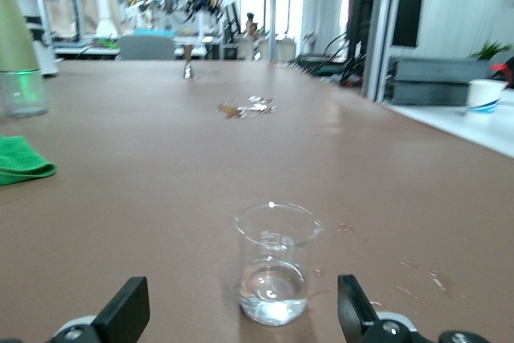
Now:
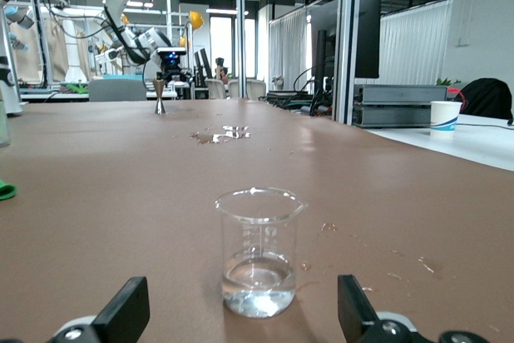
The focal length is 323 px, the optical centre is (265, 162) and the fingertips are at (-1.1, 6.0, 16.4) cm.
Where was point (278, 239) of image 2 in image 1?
[294, 250]
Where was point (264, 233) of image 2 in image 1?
[281, 243]
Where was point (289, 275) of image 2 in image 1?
[301, 290]
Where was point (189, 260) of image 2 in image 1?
[210, 257]
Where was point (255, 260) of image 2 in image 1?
[271, 267]
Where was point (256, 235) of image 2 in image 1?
[273, 243]
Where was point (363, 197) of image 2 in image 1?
[384, 195]
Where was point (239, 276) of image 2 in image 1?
[255, 284]
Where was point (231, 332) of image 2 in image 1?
[245, 338]
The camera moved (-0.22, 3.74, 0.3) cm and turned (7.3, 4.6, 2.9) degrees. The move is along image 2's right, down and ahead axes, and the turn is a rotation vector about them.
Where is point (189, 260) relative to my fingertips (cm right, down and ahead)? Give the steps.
Same point in image 1: (210, 257)
Lens distortion: small
Without the rotation = (210, 257) rotated by (-7.3, -4.6, -2.9) degrees = (186, 309)
Shift in y = 309 - 260 = 49 px
Pixels from centre = 309 - 162 = 147 px
Depth = (focal length * move down - pixels from centre * move ahead) / shift = (323 * 3.74 - 147 * 0.3) / 49 = (1208.02 - 44.1) / 49 = 1163.92 / 49 = 23.8 cm
Right of the camera = (x - centre x) * depth / focal length = (189 - 265) * 23.8 / 323 = -5.6 cm
Down from the camera = (y - centre y) * depth / focal length = (260 - 162) * 23.8 / 323 = 7.2 cm
From the fingertips = (right, down, depth) - fingertips = (-5.6, 7.2, 23.8) - (-1.1, 6.0, 16.4) = (-4.5, 1.2, 7.4) cm
Is that point where the fingertips would close? no
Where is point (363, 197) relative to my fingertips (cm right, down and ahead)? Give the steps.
Same point in image 1: (384, 195)
Lens distortion: small
Without the rotation = (384, 195) rotated by (-7.3, -4.6, -2.9) degrees = (360, 230)
Shift in y = 230 - 197 = 33 px
Pixels from centre = 230 - 162 = 68 px
Depth = (focal length * move down - pixels from centre * move ahead) / shift = (323 * 3.74 - 68 * 0.3) / 33 = (1208.02 - 20.4) / 33 = 1187.62 / 33 = 36.0 cm
Right of the camera = (x - centre x) * depth / focal length = (363 - 265) * 36.0 / 323 = 10.9 cm
Down from the camera = (y - centre y) * depth / focal length = (197 - 162) * 36.0 / 323 = 3.9 cm
From the fingertips = (right, down, depth) - fingertips = (10.9, 3.9, 36.0) - (-1.1, 6.0, 16.4) = (12.0, -2.1, 19.6) cm
Is that point where the fingertips would close? no
